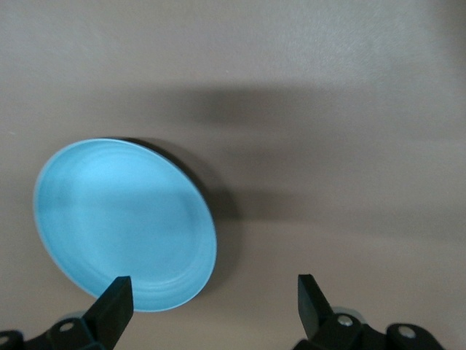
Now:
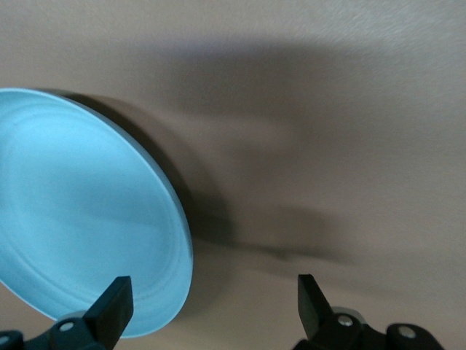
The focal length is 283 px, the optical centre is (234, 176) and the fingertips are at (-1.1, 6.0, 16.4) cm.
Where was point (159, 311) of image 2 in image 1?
[189, 287]
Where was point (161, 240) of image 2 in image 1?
[192, 233]
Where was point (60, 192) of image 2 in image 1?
[115, 208]
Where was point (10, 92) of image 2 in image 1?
[85, 143]
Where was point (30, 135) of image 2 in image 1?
[95, 169]
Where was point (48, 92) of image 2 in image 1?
[111, 138]
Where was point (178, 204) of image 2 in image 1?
[204, 202]
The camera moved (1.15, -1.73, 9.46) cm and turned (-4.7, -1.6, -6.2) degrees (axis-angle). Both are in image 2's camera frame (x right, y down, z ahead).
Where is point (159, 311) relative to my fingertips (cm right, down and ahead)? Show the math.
Same point in image 1: (189, 287)
Lens distortion: small
Without the rotation = (189, 287) rotated by (4.7, 1.6, 6.2) degrees = (188, 256)
Parallax in y = 256 - 311 = -55 px
Pixels from centre = 256 - 176 = 80 px
Depth = (focal length * move down - pixels from centre * move ahead) / parallax = (283 * (-1.73) - 80 * 9.46) / (-55) = (-489.59 - 756.8) / (-55) = -1246.39 / (-55) = 22.7 cm
Right of the camera ~ -6.1 cm
Down from the camera ~ 11.0 cm
Offset = (right, down, depth) - fingertips = (-6.1, 11.0, 22.7) - (-1.1, 6.0, 16.4) = (-5.0, 5.0, 6.3) cm
Is that point where the fingertips would close? no
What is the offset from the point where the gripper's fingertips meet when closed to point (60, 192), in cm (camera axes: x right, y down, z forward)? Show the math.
Same point in image 1: (115, 208)
Lens distortion: small
Without the rotation = (115, 208) rotated by (4.7, 1.6, 6.2) degrees = (123, 172)
Parallax in x = 123 - 60 = 63 px
Pixels from centre = 123 - 234 = -111 px
Depth = (focal length * move right - pixels from centre * move ahead) / parallax = (283 * 1.15 - (-111) * 9.46) / 63 = (325.45 - (-1050.06)) / 63 = 1375.51 / 63 = 21.8 cm
Right of the camera = (x - centre x) * depth / focal length = (60 - 234) * 21.8 / 283 = -13.4 cm
Down from the camera = (y - centre y) * depth / focal length = (192 - 176) * 21.8 / 283 = 1.2 cm
Offset = (right, down, depth) - fingertips = (-13.4, 1.2, 21.8) - (-1.1, 6.0, 16.4) = (-12.3, -4.8, 5.4) cm
Is that point where the fingertips would close? no
